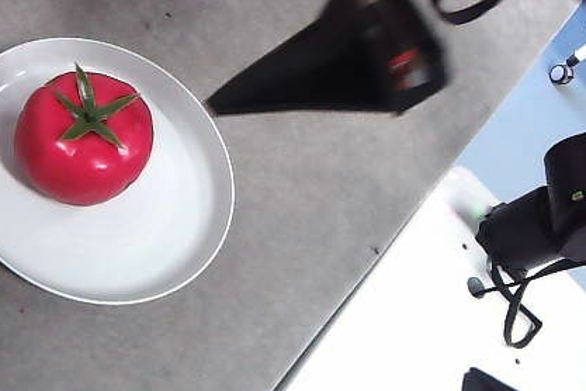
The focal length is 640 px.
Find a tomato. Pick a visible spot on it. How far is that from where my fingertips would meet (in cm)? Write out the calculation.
Where the fingertips would meet: pixel (235, 388), depth: about 12.3 cm
Tomato: pixel (83, 139), depth: about 36.6 cm
Forward = object depth - fingertip depth = 36.6 - 12.3 = 24.3 cm
Right of the fingertips: about -8.5 cm
Down from the fingertips: about -8.5 cm
Straight-line distance = sqrt(forward^2 + right^2 + down^2) = sqrt(24.3^2 + (-8.5)^2 + (-8.5)^2) = 27.1 cm
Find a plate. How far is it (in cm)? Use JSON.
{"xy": [127, 249], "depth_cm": 41.3}
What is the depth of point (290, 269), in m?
0.47
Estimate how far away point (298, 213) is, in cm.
49.5
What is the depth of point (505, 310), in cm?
55.9
